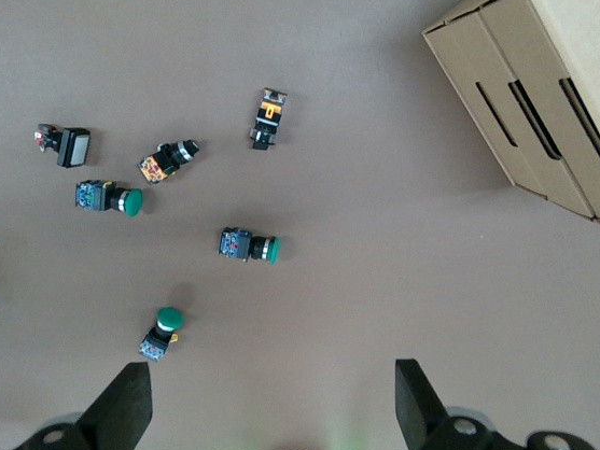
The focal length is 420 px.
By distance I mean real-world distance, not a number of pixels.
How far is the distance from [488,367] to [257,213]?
1.437 feet

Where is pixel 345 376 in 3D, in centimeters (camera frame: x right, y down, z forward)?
(7.2, 24.0, 66.5)

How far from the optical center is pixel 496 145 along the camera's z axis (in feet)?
1.748

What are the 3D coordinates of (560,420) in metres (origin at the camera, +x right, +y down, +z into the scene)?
(0.432, 0.324, 0.691)

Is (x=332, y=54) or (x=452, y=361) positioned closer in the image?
(x=332, y=54)

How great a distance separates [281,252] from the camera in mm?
600

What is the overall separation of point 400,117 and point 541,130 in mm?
189

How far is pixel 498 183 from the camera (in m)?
0.567

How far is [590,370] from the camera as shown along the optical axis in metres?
0.661

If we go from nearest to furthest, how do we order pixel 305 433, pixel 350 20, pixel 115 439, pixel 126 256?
pixel 115 439 → pixel 350 20 → pixel 126 256 → pixel 305 433

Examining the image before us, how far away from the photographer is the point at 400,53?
1.694 feet

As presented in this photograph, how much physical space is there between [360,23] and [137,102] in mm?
301

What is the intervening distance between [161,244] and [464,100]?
0.456 m

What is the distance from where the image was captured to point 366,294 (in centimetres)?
62.0

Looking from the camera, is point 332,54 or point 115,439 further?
point 332,54

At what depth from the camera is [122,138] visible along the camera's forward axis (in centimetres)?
55.0

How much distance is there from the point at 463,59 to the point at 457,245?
26.2 centimetres

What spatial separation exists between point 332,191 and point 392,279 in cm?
16.1

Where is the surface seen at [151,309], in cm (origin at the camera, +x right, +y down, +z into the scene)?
(-22.4, 12.7, 62.9)

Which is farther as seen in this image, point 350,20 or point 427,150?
point 427,150

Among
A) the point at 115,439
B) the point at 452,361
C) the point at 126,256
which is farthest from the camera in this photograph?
the point at 452,361

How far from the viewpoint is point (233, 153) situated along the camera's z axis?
0.556 m

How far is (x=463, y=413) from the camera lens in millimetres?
687
